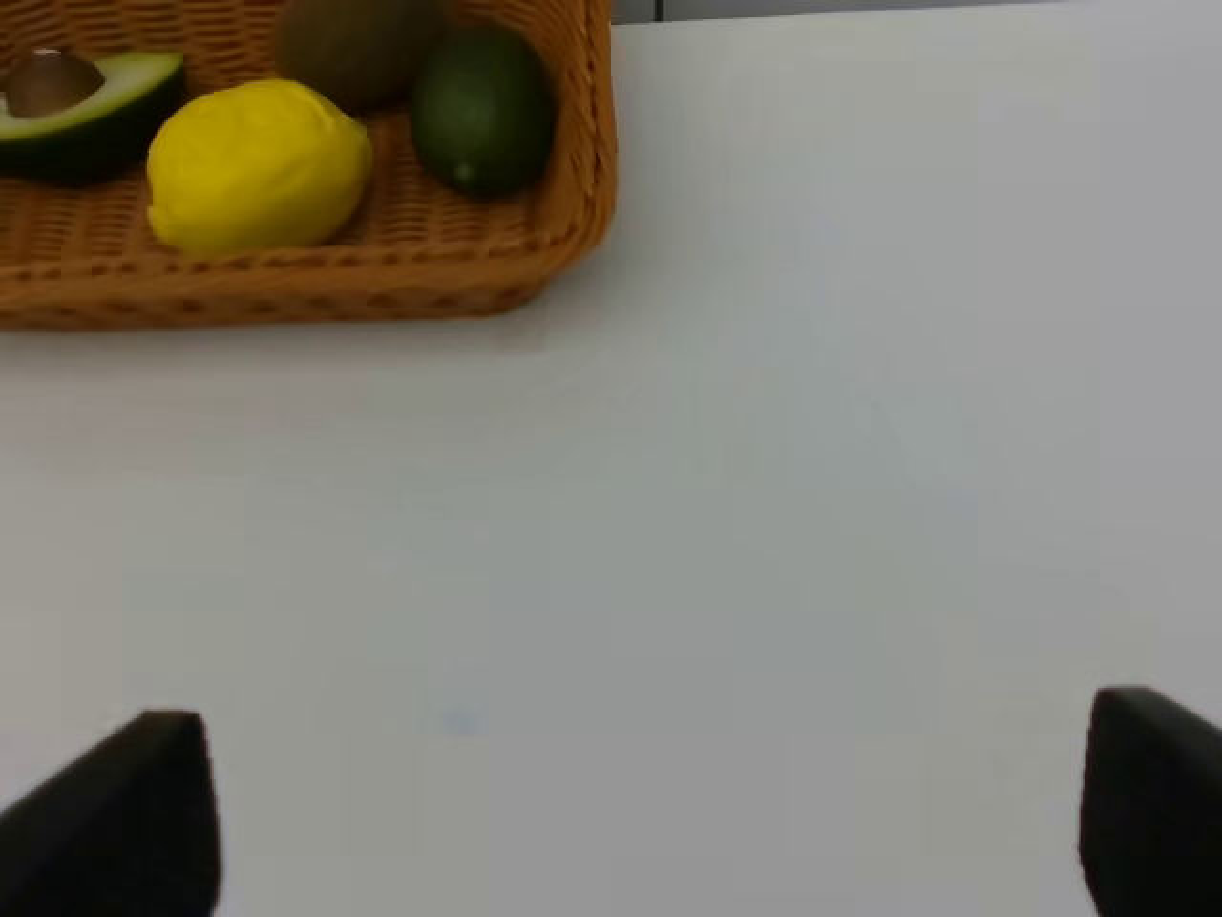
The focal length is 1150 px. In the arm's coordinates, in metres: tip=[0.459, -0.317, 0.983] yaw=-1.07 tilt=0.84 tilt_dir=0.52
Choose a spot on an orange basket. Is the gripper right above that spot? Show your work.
Orange basket: at (308, 277)
Where the gripper would land: below the image
Gap right in the image ≈ -0.114 m
Gap up in the image ≈ 0.215 m
Image right, in the arm's axes = (cos(yaw), sin(yaw)) = (cos(-1.07), sin(-1.07)) = (0.480, -0.877)
Image up, in the arm's axes = (-sin(yaw), cos(yaw)) = (0.877, 0.480)
Move = gap right * image right + gap up * image up = -0.114 * (0.480, -0.877) + 0.215 * (0.877, 0.480) = (0.134, 0.203) m
Target = tip + move = (0.459, -0.317) + (0.134, 0.203) = (0.593, -0.114) m
Length of the move = sqrt(0.134^2 + 0.203^2) = 0.243 m
Lined up (within 0.02 m)? 0.243 >= 0.02, so no
